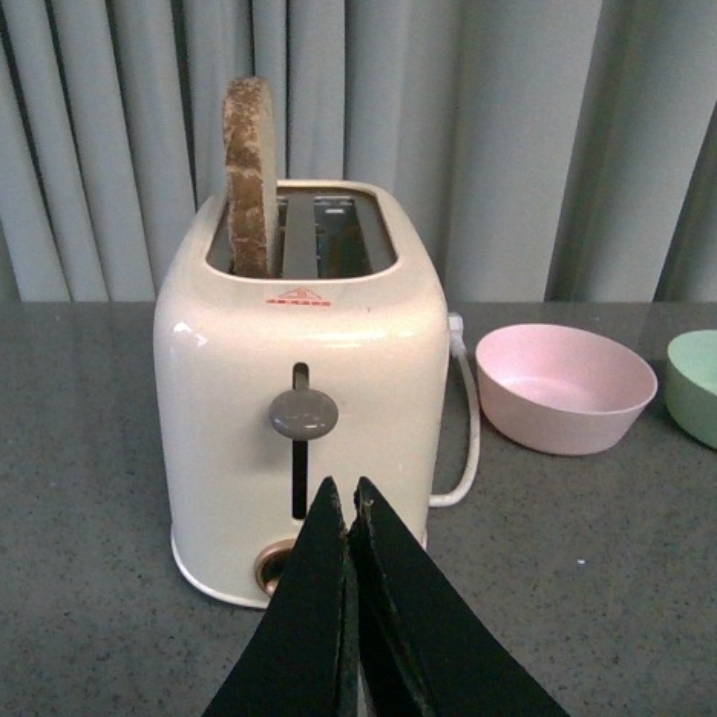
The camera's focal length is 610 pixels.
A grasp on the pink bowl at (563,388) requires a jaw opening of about 10.9 centimetres.
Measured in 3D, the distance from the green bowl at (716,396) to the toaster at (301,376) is 31.7 centimetres.
